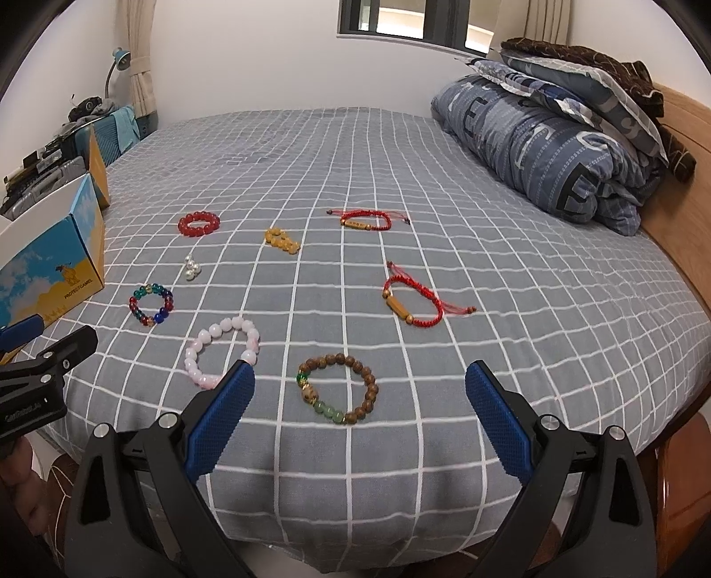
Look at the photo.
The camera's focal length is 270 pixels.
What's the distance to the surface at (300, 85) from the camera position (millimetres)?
About 949 millimetres from the camera.
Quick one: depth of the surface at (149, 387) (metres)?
It's about 0.164 metres away.
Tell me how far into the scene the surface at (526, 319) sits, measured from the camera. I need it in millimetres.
Estimated at 262 millimetres.
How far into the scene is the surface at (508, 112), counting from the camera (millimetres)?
572 millimetres, roughly.
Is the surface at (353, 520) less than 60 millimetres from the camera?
no
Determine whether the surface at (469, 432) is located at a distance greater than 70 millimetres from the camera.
yes
